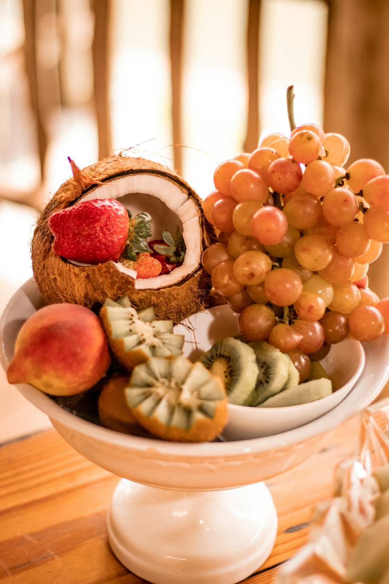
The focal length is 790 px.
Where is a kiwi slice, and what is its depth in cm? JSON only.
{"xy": [177, 399], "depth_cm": 43.0}
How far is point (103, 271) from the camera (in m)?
0.52
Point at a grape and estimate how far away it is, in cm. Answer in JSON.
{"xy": [268, 225], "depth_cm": 47.4}
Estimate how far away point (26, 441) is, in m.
0.61
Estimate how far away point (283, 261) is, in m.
0.52
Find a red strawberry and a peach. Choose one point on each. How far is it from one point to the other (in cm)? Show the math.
Red strawberry: at (90, 231), depth ~ 51.3 cm
Peach: at (60, 350), depth ~ 44.9 cm
Difference across the image ~ 7.3 cm
Depth difference = 51.3 - 44.9 = 6.4 cm
Straight-line distance = sqrt(difference across the image**2 + depth difference**2) = sqrt(7.3**2 + 6.4**2) = 9.7 cm
